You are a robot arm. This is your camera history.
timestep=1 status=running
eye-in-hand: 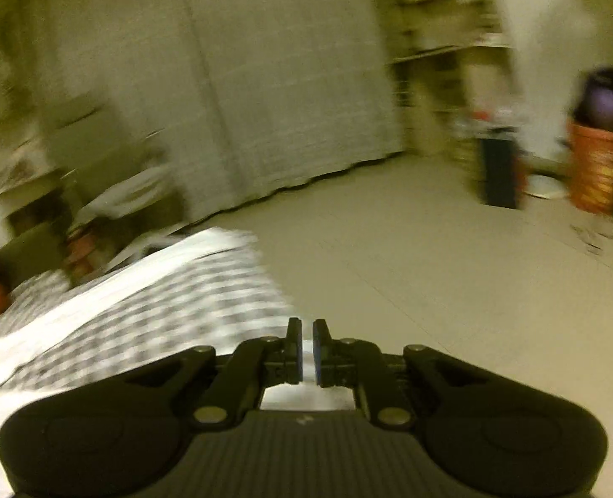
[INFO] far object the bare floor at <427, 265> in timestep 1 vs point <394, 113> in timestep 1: point <394, 113> in timestep 1
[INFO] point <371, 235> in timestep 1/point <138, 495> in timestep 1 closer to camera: point <138, 495> in timestep 1
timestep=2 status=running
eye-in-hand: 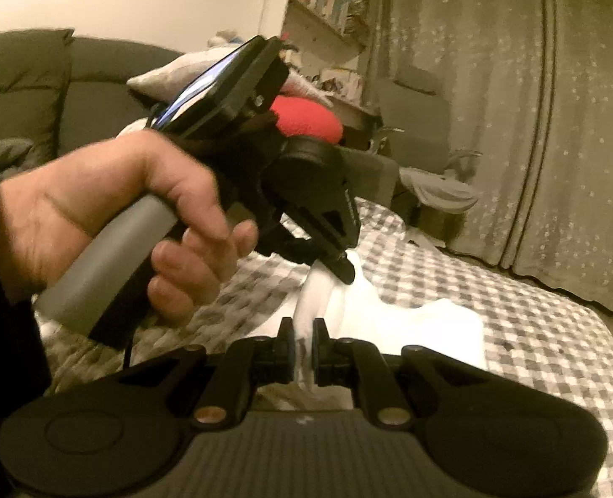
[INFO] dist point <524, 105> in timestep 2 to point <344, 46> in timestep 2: 1.3 m
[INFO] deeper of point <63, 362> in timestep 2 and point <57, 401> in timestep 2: point <63, 362> in timestep 2
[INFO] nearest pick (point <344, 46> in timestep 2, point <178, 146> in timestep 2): point <178, 146> in timestep 2
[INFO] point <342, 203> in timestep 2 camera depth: 0.2 m
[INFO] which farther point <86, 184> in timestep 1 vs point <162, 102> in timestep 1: point <162, 102> in timestep 1
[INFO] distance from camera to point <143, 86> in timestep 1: 1.5 m
